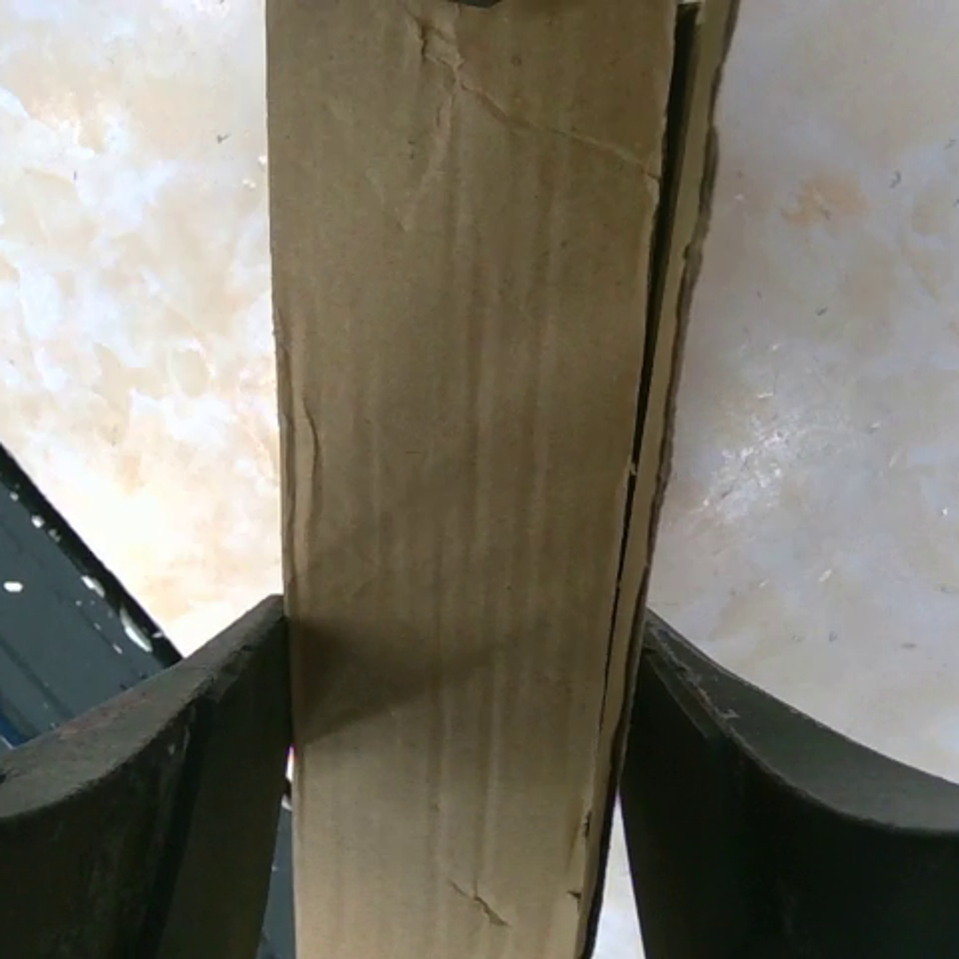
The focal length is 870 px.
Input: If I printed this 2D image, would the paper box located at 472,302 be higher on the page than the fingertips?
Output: Yes
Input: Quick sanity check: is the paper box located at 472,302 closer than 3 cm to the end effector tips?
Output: No
